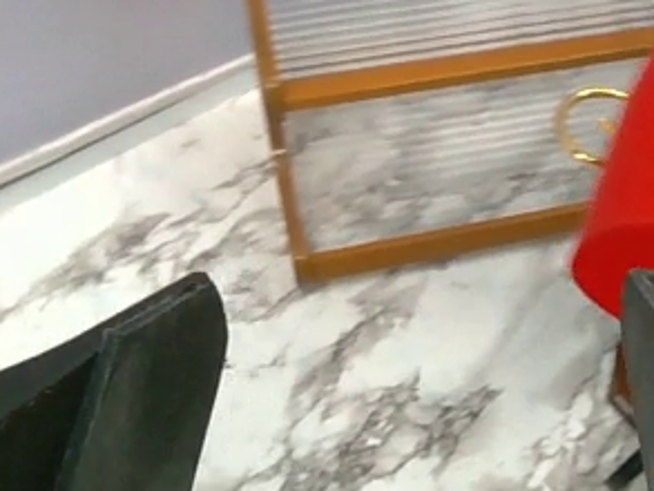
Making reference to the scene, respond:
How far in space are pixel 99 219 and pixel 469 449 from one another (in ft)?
1.052

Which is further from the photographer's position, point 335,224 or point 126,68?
point 126,68

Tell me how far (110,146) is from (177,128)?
2.08 inches

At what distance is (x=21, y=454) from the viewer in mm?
87

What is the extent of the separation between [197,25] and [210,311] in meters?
0.608

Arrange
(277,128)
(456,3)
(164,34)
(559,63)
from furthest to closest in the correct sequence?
(456,3)
(164,34)
(277,128)
(559,63)

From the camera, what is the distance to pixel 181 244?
665 millimetres

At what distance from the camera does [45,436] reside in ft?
0.301

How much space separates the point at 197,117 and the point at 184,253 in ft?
0.425

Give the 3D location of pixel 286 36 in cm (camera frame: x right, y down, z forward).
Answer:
(-3.1, -16.3, 68.6)

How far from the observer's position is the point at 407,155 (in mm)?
697

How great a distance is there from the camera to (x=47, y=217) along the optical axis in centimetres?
68.6

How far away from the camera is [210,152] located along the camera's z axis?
2.322 feet

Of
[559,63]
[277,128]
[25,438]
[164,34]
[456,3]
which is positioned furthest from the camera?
[456,3]

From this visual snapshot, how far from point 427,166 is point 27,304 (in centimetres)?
30.5

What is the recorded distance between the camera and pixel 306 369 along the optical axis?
0.608 metres

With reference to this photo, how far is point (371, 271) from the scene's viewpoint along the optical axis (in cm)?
64.2

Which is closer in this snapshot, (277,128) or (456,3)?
(277,128)

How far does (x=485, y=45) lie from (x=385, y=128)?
116mm

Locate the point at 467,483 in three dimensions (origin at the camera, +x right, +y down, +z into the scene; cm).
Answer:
(9.0, 15.1, 56.2)

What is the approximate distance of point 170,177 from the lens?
698 millimetres

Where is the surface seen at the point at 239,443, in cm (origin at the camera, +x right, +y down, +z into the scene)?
(-5.4, 12.6, 58.6)

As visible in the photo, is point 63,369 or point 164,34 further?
point 164,34
